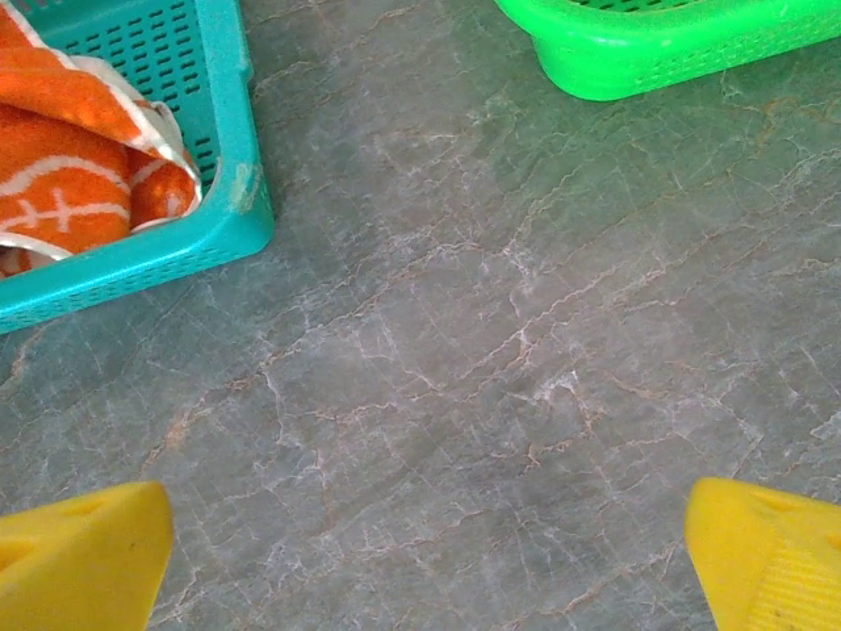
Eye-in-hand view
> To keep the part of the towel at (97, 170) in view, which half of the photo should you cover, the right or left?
Right.
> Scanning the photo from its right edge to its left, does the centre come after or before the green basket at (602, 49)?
After.
